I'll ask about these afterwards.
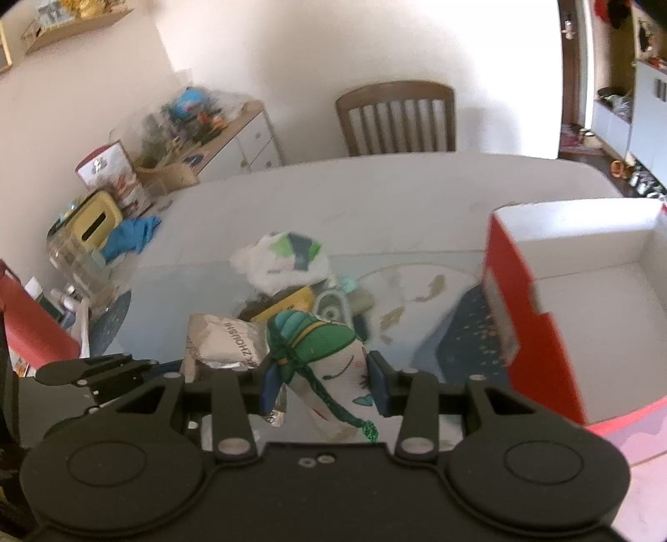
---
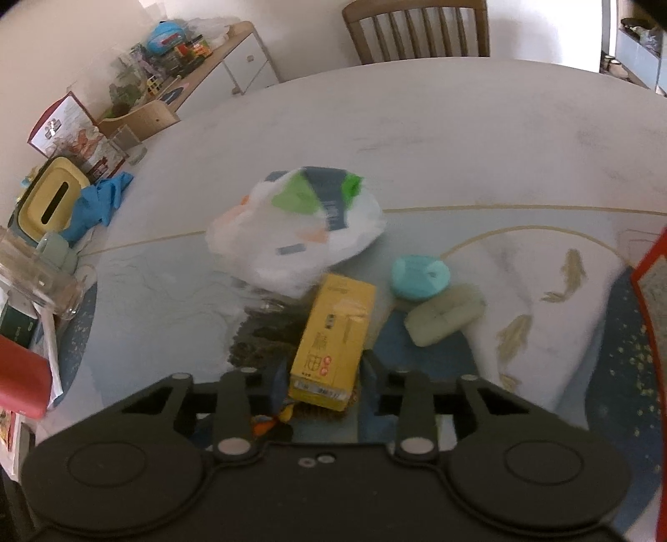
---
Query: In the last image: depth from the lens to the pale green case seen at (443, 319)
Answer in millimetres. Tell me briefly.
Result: The depth is 175 mm.
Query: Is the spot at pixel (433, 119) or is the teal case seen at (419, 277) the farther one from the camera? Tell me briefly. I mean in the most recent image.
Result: The spot at pixel (433, 119) is the more distant one.
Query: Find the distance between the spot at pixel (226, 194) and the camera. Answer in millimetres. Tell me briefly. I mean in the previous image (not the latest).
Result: The depth is 664 mm.
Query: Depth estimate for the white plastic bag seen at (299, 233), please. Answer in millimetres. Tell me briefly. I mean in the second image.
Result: 171 mm.
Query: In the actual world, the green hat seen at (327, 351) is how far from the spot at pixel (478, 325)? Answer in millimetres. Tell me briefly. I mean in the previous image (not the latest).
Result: Close to 243 mm.
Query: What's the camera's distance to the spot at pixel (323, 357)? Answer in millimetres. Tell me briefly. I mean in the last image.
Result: Maybe 138 mm.
